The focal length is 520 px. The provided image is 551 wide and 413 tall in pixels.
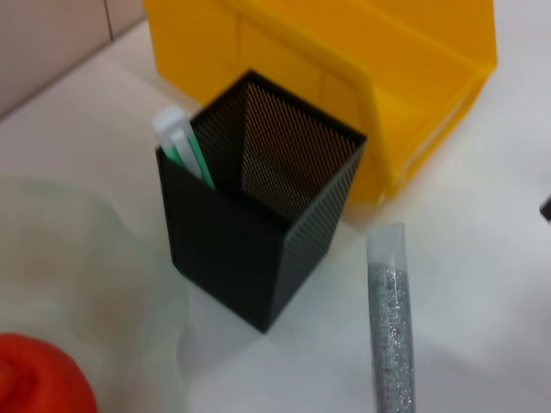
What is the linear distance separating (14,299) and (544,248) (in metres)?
0.34

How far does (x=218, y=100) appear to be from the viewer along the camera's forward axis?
0.842ft

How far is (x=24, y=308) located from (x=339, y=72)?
216 mm

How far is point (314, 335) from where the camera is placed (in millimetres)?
308

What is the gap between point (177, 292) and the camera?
26.0 cm

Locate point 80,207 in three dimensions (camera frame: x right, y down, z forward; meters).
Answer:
(-0.101, -0.001, 0.283)

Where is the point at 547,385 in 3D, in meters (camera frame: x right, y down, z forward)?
(0.160, 0.101, 0.304)

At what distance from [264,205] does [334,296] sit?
7.4 cm

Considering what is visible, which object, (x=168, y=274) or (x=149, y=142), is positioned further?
(x=149, y=142)

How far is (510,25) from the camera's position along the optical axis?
497mm

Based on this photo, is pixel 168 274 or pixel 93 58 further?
pixel 93 58

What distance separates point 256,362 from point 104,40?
290mm

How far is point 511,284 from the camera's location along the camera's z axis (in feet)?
1.12

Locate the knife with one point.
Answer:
(391,326)

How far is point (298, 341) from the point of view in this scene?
0.30 m

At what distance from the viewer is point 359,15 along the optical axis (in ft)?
1.30

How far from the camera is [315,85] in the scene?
0.30 meters

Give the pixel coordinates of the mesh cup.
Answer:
(258, 223)

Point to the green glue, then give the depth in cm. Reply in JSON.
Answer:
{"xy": [186, 146], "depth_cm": 23.0}

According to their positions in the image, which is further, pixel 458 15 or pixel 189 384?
pixel 458 15
